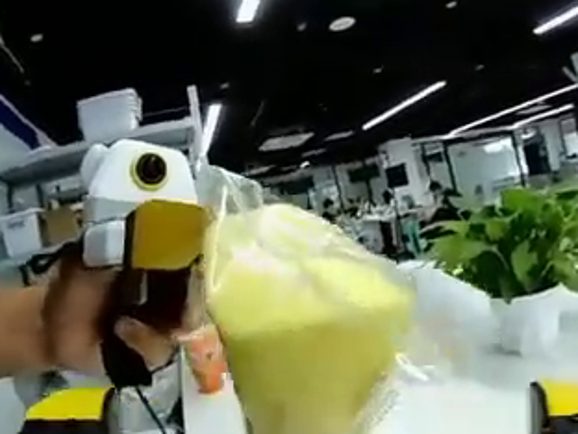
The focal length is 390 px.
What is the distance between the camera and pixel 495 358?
64.8 cm

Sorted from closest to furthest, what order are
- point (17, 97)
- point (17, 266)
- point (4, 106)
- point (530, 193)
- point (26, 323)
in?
1. point (26, 323)
2. point (530, 193)
3. point (17, 266)
4. point (4, 106)
5. point (17, 97)

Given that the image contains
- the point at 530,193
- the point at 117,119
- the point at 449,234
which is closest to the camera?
the point at 530,193

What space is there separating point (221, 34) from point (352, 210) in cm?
331.8

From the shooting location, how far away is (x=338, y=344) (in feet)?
0.252

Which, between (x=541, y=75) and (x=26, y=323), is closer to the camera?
(x=26, y=323)

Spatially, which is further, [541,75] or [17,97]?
[541,75]

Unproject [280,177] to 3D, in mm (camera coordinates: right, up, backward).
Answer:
(-126, 590, -5779)

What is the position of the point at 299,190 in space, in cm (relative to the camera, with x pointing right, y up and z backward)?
(14.8, 39.6, -574.1)

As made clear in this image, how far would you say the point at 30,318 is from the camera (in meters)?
0.237

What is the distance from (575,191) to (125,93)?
96.44 inches

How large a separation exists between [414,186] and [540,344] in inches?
198.81

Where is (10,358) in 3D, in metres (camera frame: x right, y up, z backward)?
(-0.223, -0.109, -0.235)

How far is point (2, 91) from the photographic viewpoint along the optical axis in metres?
2.542

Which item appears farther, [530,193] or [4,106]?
[4,106]

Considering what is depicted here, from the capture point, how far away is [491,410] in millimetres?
490

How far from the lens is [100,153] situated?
0.836ft

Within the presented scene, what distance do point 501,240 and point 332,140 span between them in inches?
206.65

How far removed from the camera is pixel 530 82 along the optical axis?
4.826 meters

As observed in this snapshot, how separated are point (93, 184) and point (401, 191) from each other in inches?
218.23

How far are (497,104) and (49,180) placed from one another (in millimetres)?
5630

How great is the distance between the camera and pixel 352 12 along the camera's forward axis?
309.0 centimetres

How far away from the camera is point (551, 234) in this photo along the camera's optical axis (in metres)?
0.558
